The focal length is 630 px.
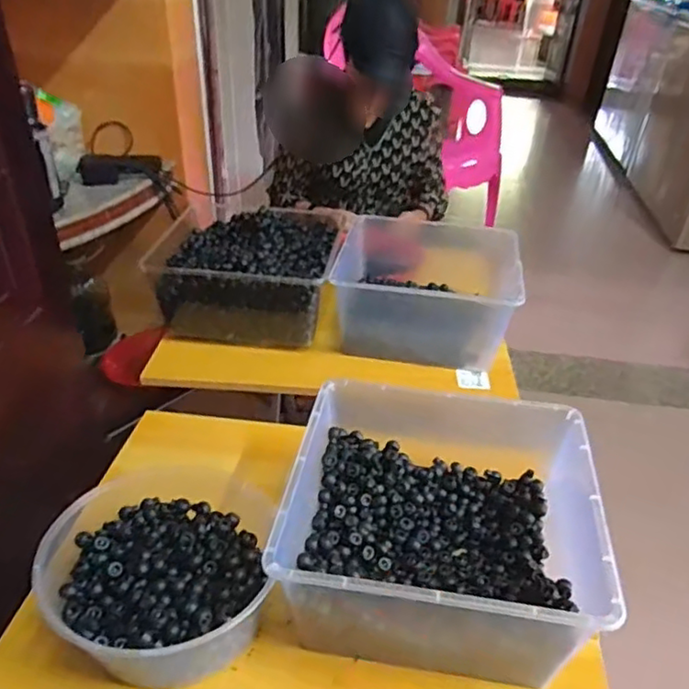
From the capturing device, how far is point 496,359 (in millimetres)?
1021

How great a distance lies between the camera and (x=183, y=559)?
61.0cm

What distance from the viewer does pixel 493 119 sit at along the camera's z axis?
2.272 metres

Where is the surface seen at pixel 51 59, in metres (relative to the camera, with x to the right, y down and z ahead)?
(-0.631, -0.601, 1.445)

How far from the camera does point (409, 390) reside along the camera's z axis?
74.8 cm

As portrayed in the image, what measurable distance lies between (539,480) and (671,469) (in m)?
1.085

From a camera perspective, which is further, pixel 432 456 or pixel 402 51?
pixel 402 51

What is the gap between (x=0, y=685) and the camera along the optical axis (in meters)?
0.553

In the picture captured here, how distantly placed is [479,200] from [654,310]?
97.9cm

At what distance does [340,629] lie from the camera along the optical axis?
0.540 meters

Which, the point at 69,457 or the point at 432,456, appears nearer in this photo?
the point at 432,456

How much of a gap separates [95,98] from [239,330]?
2.706 feet

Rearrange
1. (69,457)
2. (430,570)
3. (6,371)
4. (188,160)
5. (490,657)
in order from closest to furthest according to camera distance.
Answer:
(490,657), (430,570), (6,371), (69,457), (188,160)

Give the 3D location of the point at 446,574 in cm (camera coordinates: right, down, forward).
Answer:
(11.2, 25.3, 65.7)

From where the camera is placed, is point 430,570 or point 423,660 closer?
point 423,660

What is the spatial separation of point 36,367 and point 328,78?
973 millimetres

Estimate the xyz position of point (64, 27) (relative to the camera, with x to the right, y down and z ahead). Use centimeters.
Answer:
(-57.9, -64.4, 139.7)

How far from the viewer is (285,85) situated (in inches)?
59.57

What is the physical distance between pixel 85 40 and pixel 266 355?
35.21 inches

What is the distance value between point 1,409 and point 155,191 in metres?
0.894

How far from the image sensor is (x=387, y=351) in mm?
1040

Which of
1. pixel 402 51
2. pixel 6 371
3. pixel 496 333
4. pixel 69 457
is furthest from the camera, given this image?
pixel 402 51

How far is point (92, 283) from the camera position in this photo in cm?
171.6
